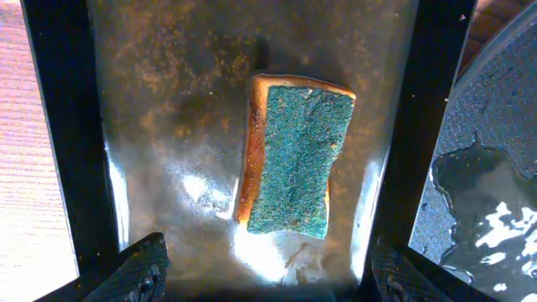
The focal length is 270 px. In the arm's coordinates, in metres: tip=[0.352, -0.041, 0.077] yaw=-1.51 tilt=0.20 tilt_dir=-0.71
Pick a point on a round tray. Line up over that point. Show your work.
Round tray: at (495, 168)
Where the gripper would land: (253, 178)
Gap right in the image ≈ 0.180 m
Gap up in the image ≈ -0.010 m, ignoring height (the point only appears above the landing spot because of the viewpoint)
Image right, in the arm's axes = (cos(yaw), sin(yaw)) = (cos(-1.51), sin(-1.51)) = (0.061, -0.998)
Image up, in the arm's axes = (-sin(yaw), cos(yaw)) = (0.998, 0.061)
Move = gap right × image right + gap up × image up = 0.180 × (0.061, -0.998) + (-0.010) × (0.998, 0.061) = (0.001, -0.180) m
New position = tip + move = (0.352, -0.041) + (0.001, -0.180) = (0.353, -0.221) m
Distance to move = √(0.001² + (-0.180)²) = 0.180 m
Lined up before moving (within 0.02 m)? 0.180 ≥ 0.02, so no
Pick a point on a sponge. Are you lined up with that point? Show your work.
Sponge: at (293, 155)
Where the gripper would land: (253, 178)
Gap right in the image ≈ 0.021 m
Gap up in the image ≈ 0.015 m
Image right, in the arm's axes = (cos(yaw), sin(yaw)) = (cos(-1.51), sin(-1.51)) = (0.061, -0.998)
Image up, in the arm's axes = (-sin(yaw), cos(yaw)) = (0.998, 0.061)
Move = gap right × image right + gap up × image up = 0.021 × (0.061, -0.998) + 0.015 × (0.998, 0.061) = (0.016, -0.020) m
New position = tip + move = (0.352, -0.041) + (0.016, -0.020) = (0.368, -0.061) m
Distance to move = √(0.016² + (-0.020)²) = 0.026 m
Lined up (within 0.02 m)? 0.026 ≥ 0.02, so no
